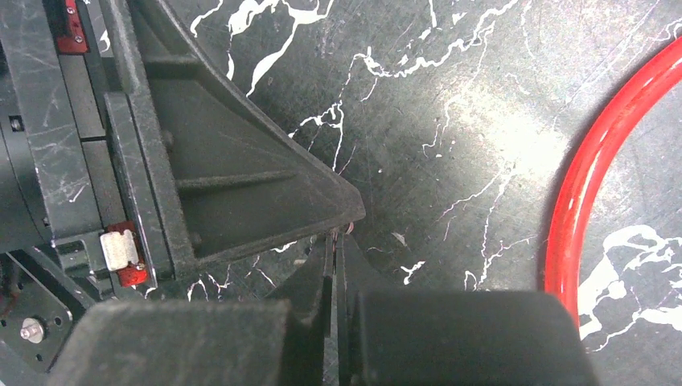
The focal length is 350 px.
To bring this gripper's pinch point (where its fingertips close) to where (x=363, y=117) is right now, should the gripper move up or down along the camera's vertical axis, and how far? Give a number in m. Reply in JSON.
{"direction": "up", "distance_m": 0.057}

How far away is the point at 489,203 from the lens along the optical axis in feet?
0.544

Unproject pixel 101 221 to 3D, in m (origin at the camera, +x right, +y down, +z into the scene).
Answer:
(-0.061, 0.006, 0.088)

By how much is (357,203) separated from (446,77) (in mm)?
74

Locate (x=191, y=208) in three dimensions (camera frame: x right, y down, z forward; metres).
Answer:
(-0.044, 0.004, 0.102)

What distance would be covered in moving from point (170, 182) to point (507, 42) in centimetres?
14.9

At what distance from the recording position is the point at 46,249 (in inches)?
9.89

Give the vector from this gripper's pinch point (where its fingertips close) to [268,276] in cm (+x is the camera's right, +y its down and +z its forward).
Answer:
(-3.5, 2.9, 5.4)

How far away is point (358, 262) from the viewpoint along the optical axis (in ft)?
0.351

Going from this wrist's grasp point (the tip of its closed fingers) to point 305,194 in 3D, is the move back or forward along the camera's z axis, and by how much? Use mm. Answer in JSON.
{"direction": "back", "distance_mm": 20}

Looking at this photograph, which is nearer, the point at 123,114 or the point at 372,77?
the point at 123,114

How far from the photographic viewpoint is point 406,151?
0.172 meters

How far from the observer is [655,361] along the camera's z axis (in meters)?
0.158

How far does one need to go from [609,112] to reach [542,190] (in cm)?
4.1

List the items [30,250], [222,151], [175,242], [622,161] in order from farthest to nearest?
[30,250] > [622,161] > [222,151] > [175,242]

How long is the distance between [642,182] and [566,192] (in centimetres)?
3.2

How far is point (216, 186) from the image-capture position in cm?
10.4

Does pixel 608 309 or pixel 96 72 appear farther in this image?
pixel 608 309

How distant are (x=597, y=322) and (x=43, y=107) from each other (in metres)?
0.223

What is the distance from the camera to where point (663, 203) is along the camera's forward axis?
0.148 m

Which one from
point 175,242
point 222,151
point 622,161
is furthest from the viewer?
point 622,161

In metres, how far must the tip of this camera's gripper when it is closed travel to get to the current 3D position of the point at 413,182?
0.056

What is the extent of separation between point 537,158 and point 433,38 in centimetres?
7.3

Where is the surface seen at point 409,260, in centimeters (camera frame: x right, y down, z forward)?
(3.5, 3.3, 18.0)

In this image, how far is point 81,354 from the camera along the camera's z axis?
0.101 feet

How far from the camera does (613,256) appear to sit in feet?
0.510

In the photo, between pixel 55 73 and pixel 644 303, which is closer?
pixel 55 73
